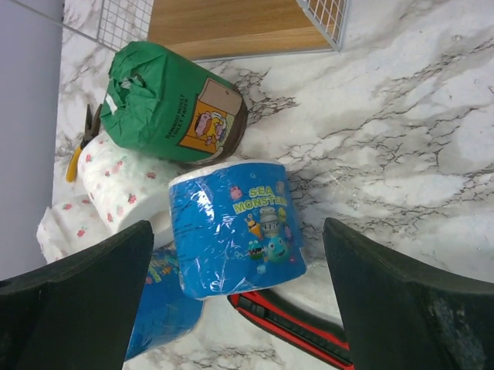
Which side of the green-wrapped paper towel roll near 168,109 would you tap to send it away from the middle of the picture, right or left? right
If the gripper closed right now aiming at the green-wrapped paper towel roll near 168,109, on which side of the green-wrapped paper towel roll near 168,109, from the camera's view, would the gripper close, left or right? right
